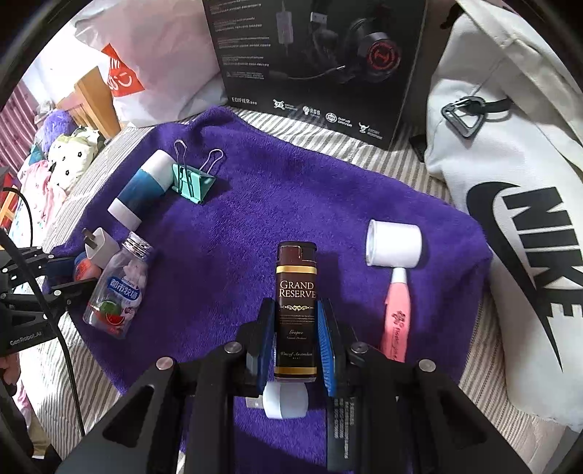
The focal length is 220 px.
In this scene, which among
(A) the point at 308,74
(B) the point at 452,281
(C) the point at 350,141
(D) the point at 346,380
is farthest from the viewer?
(C) the point at 350,141

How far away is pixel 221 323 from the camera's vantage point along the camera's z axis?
137 mm

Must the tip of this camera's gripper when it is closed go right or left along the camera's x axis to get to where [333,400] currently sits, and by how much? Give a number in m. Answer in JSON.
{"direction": "right", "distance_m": 0.020}

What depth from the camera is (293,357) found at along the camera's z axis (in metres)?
0.11

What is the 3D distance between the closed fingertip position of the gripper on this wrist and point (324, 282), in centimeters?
2.8

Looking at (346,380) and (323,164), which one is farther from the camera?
(323,164)

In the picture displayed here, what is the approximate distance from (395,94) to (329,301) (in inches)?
6.79

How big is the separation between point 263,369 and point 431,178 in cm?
21.5

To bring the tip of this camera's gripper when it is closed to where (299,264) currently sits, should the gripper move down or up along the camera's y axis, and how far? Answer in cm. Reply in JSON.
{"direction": "up", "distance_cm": 2.7}

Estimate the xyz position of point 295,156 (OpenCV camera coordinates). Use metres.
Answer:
(0.000, -0.066, 0.153)

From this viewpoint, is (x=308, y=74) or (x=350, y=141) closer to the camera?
(x=308, y=74)

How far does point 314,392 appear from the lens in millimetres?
116

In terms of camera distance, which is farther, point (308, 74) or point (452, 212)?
point (308, 74)

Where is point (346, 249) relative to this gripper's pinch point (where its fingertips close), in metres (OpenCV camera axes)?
(0.034, -0.036, 0.024)

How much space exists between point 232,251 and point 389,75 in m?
0.19

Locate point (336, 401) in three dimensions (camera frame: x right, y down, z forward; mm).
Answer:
(23, 86, 103)

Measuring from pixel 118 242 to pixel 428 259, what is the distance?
26.7cm

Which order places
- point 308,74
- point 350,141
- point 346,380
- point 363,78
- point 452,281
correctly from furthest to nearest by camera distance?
point 350,141 → point 308,74 → point 363,78 → point 452,281 → point 346,380

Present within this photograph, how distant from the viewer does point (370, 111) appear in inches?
6.73

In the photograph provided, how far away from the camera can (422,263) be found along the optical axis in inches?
5.50

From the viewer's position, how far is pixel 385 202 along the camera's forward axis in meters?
0.14

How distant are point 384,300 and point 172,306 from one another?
14.9 centimetres

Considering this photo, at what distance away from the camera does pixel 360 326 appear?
0.13m

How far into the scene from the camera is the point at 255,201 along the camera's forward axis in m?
0.17

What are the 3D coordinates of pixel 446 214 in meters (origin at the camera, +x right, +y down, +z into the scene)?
(0.100, -0.022, 0.124)

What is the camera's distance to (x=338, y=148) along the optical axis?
0.20 metres

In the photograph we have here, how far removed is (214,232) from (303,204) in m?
0.07
